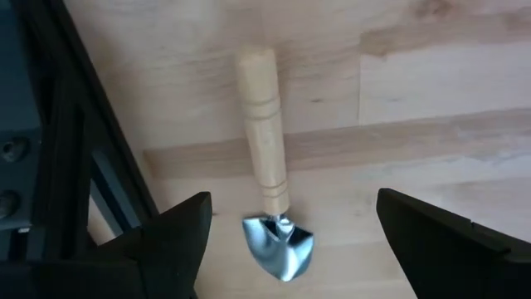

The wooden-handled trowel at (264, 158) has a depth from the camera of 15 centimeters.
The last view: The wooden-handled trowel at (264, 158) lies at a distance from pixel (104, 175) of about 9 centimeters.
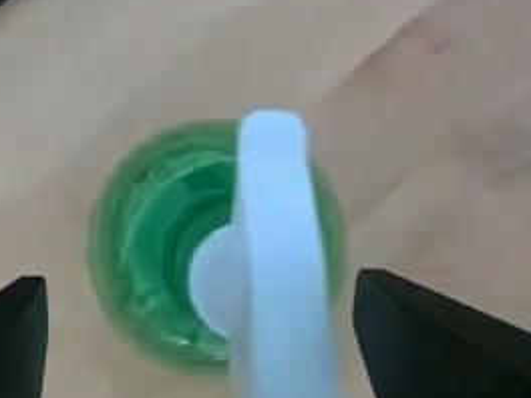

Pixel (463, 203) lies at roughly 28 centimeters from the camera.
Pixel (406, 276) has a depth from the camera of 28 centimeters.
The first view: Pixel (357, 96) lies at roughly 14 centimeters from the camera.
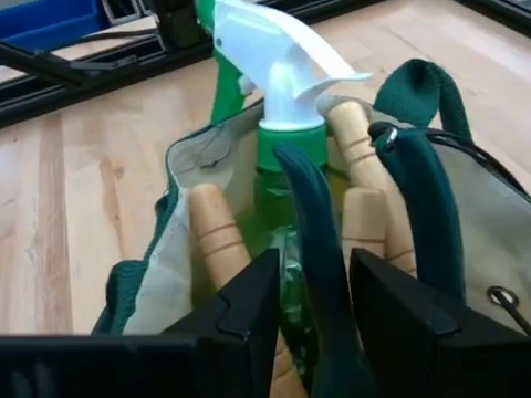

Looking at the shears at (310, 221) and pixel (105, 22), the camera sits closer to the shears at (310, 221).
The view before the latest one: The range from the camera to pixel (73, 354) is 26 centimeters.
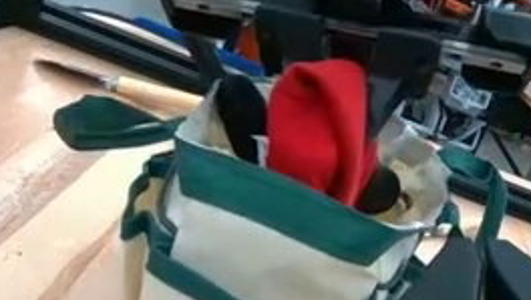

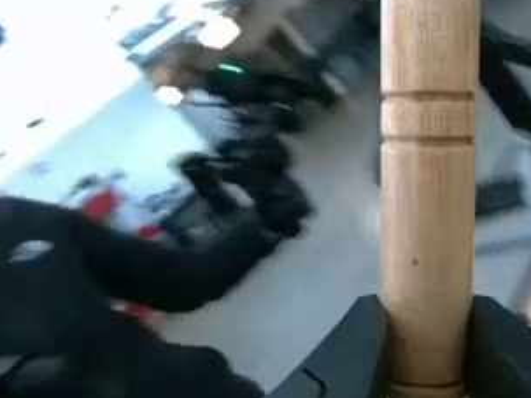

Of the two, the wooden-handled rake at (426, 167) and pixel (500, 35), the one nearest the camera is the wooden-handled rake at (426, 167).
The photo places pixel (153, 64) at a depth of 460 centimeters.
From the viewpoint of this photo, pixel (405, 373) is 9 centimeters away.
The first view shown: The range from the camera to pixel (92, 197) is 16 centimeters.
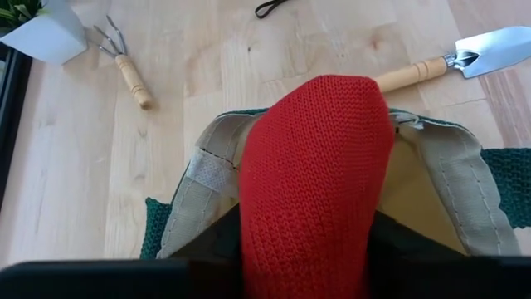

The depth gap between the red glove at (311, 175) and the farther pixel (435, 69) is 16 centimeters.
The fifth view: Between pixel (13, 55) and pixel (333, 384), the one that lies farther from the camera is pixel (13, 55).
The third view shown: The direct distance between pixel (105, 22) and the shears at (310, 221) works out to 219 centimeters.
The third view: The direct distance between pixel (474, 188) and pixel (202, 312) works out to 10 centimeters.
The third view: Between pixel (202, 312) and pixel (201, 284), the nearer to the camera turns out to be pixel (202, 312).
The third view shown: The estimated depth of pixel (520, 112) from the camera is 33 centimeters.
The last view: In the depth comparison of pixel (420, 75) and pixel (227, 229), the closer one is pixel (227, 229).
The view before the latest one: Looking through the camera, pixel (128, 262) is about 78 centimeters away.
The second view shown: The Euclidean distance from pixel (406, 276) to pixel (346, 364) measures 4 centimeters.
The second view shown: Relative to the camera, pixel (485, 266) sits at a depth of 29 centimeters.
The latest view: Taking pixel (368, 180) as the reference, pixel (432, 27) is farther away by 18 centimeters.
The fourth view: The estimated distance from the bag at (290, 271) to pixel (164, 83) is 54 centimeters.
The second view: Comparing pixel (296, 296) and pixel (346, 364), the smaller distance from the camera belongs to pixel (296, 296).
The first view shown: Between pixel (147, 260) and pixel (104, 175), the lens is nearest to pixel (147, 260).
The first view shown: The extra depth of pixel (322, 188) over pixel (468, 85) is 4 centimeters.
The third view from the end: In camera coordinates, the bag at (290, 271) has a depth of 25 centimeters.
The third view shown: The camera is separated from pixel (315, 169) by 10 centimeters.
